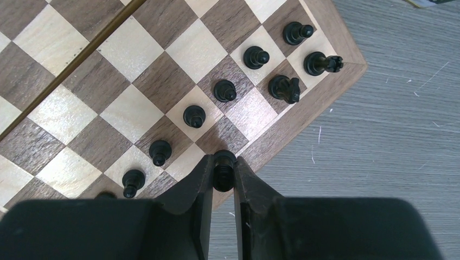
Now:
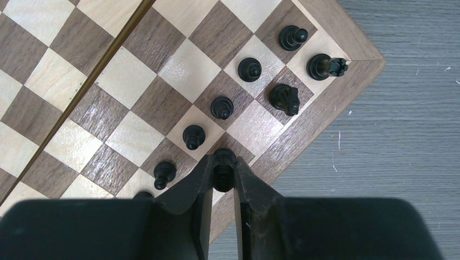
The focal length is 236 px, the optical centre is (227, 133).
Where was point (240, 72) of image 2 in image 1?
[246, 59]
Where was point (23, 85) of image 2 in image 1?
[12, 41]
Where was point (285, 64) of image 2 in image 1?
[286, 57]
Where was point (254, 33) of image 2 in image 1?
[261, 24]
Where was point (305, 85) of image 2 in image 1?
[300, 78]
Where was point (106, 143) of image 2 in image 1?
[101, 115]
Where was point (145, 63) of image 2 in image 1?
[153, 37]
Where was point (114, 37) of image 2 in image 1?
[124, 4]
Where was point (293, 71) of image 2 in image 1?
[291, 64]
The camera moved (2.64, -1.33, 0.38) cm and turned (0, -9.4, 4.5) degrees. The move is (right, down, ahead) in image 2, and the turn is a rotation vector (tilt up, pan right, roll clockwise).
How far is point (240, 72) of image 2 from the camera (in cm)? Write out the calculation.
Match in image 1: (246, 59)
Lens distortion: small
With the camera's turn undone = (246, 59) rotated by (0, 9.4, -4.5) degrees = (280, 54)
Shift in x = 280 - 240 = 40 px
Pixels from centre = 280 - 227 = 53 px
Depth = (focal length × move right - pixels from centre × move ahead) / shift = (236 × 2.64 - 53 × 0.38) / 40 = (623.04 - 20.14) / 40 = 602.9 / 40 = 15.1 cm
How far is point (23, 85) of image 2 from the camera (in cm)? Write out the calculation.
Match in image 1: (12, 41)
Lens distortion: small
With the camera's turn undone = (12, 41) rotated by (0, 9.4, -4.5) degrees = (69, 66)
Shift in x = 69 - 23 = 46 px
Pixels from centre = 69 - 227 = -158 px
Depth = (focal length × move right - pixels from centre × move ahead) / shift = (236 × 2.64 - (-158) × 0.38) / 46 = (623.04 - (-60.04)) / 46 = 683.08 / 46 = 14.8 cm
